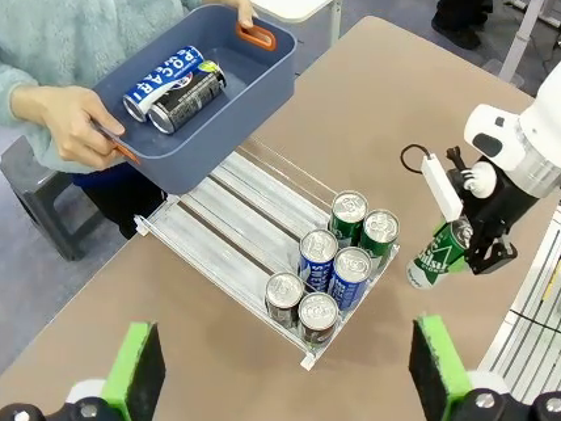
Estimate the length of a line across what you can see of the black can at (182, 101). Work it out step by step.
Physical span ~ 12.5 cm
Edges: (154, 126), (220, 69)
Apparent span = sqrt((220 - 154)**2 + (126 - 69)**2) = 87 px
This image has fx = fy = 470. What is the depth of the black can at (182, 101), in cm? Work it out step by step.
Depth = focal length * physical span / apparent span = 470 * 12.5 / 87 = 67.5 cm
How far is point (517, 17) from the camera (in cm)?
256.9
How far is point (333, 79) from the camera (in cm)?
99.5
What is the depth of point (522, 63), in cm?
234.0
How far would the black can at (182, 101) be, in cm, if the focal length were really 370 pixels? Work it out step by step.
Depth = focal length * physical span / apparent span = 370 * 12.5 / 87 = 53.2 cm
